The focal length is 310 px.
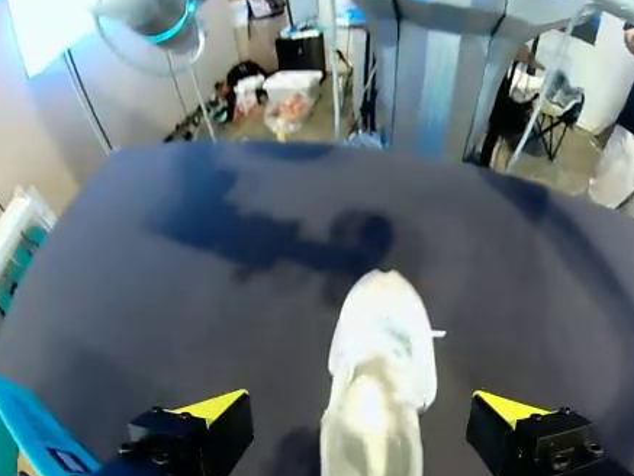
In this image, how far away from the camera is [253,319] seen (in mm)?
365

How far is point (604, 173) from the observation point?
718 mm

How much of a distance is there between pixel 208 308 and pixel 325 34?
8.445ft

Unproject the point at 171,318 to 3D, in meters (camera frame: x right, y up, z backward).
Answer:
(-0.204, -0.103, -0.381)

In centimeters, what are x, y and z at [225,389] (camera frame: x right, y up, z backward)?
(-11.1, -16.9, -31.2)

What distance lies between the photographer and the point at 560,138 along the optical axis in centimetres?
164.1

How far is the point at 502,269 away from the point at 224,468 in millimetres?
406

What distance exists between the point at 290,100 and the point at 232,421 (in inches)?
89.79

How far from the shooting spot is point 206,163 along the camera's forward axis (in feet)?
1.982

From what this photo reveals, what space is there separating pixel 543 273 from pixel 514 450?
1.298 feet

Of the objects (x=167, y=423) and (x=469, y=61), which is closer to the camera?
(x=167, y=423)

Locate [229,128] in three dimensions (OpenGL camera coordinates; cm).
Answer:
(-70.5, 87.6, -227.3)

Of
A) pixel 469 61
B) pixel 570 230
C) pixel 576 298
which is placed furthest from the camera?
pixel 469 61

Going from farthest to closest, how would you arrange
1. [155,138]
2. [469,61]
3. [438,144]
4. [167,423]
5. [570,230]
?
[155,138] → [438,144] → [469,61] → [570,230] → [167,423]

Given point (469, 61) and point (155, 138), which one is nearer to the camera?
point (469, 61)

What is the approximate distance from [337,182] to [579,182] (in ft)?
6.936

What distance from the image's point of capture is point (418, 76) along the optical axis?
673mm

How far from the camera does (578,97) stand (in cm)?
127.9

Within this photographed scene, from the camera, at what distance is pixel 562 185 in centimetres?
155.3

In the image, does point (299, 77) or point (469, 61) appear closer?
point (469, 61)

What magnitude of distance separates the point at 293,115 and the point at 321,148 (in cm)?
166.0

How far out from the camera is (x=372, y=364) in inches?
8.75

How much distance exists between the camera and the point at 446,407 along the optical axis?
0.871ft
